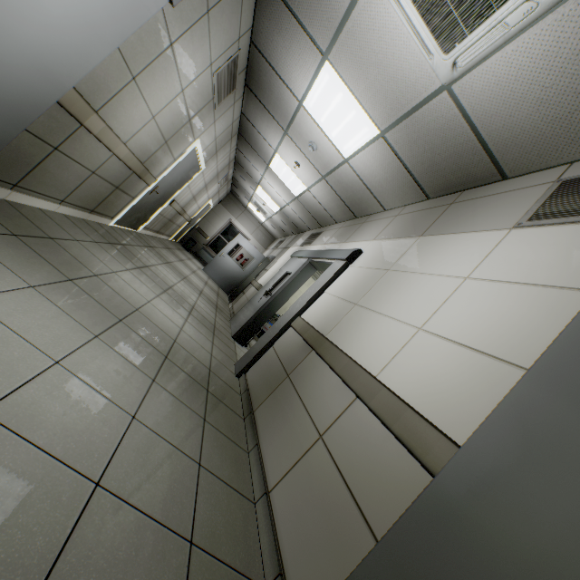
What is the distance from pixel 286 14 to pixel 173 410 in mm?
3956

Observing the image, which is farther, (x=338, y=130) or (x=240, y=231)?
(x=240, y=231)

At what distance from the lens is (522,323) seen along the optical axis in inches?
58.7

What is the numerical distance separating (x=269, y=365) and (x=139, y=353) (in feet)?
5.05

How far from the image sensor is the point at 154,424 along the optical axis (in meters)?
1.76

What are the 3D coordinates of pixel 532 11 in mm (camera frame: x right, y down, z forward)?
(1384, -1591, 1655)

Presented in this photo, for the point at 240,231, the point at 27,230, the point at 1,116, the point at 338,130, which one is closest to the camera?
the point at 1,116

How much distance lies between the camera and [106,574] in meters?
0.96

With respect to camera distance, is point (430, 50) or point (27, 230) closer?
point (430, 50)

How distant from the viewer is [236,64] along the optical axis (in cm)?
407

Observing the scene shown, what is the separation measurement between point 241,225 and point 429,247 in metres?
11.9

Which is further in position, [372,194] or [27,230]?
[372,194]

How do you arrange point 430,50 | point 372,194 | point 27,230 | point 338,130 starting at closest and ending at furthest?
1. point 430,50
2. point 27,230
3. point 338,130
4. point 372,194

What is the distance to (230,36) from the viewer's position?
11.3 ft

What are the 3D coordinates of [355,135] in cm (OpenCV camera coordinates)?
(84, -198, 371)

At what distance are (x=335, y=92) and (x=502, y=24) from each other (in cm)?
191

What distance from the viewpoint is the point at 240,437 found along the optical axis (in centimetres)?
251

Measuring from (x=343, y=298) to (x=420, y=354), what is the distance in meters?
1.54

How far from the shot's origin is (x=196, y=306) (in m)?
5.27

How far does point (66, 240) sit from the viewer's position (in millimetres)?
2990

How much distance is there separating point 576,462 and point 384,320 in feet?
4.99

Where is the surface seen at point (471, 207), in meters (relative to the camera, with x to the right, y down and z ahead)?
(1.71, -0.78, 2.74)

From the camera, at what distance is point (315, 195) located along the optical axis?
20.2 feet
